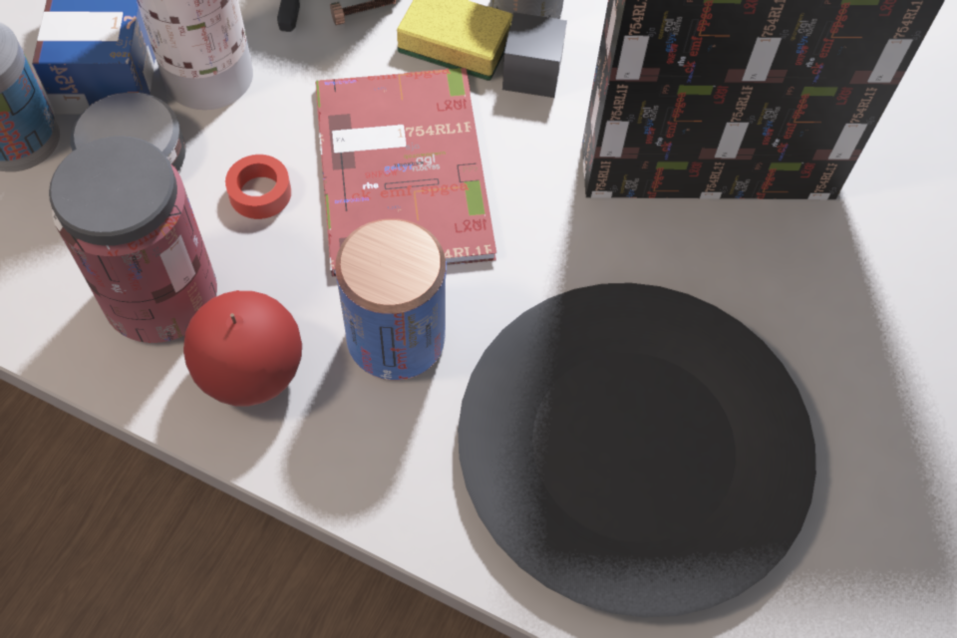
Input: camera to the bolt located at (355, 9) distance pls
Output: ~97.1 centimeters.
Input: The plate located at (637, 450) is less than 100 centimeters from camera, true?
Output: Yep.
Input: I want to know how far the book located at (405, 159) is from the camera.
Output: ~89.4 centimeters.
